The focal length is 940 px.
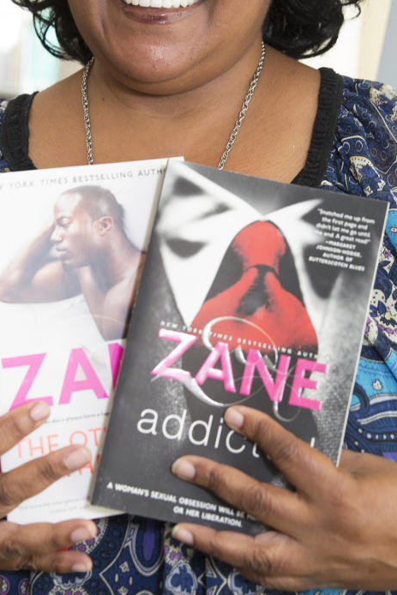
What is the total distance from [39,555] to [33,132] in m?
0.49

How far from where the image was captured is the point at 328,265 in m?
0.87

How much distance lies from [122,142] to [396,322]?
37cm

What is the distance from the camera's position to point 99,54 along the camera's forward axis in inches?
41.9

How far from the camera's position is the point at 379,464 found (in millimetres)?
890

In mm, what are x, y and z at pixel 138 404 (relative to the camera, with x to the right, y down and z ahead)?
(-55, 97, 869)

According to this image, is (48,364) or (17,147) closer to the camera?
(48,364)

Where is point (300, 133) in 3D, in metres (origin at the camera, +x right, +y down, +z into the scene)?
(0.11, -0.18, 1.05)

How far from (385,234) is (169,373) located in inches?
11.6

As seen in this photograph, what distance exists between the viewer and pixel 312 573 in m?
0.87

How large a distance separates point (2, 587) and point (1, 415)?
0.21m

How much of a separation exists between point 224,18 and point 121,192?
25 cm

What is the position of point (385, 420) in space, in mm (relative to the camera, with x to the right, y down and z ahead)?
(187, 122, 958)

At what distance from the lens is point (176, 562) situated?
0.93m

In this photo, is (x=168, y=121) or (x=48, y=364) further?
(x=168, y=121)

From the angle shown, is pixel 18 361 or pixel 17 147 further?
pixel 17 147

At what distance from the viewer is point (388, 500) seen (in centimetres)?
85

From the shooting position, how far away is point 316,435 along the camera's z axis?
86 centimetres

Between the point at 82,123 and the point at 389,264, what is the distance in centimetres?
39

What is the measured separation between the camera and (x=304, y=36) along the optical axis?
126 centimetres

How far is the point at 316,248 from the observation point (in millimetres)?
866
